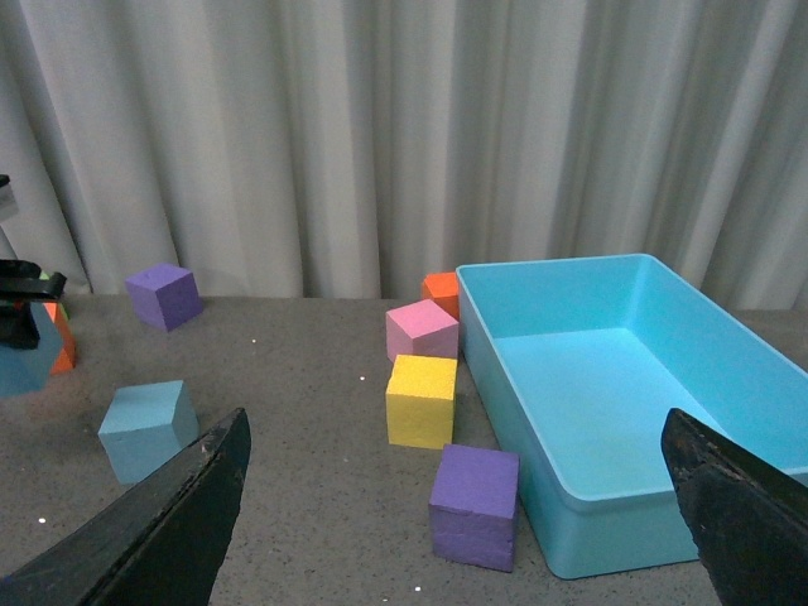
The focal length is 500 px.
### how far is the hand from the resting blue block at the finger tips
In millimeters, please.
382 millimetres

